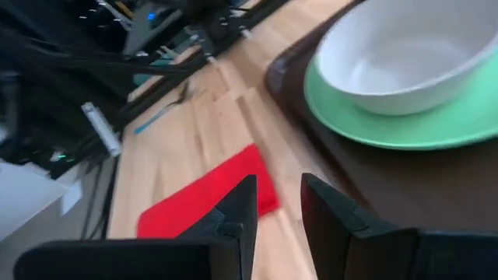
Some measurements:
| forward reach from the gripper tips to the white bowl located at (403,49) | 243 mm |
| forward reach from the gripper tips to the green plate located at (459,124) | 133 mm |
| the green plate located at (459,124) left-right relation to gripper | right |
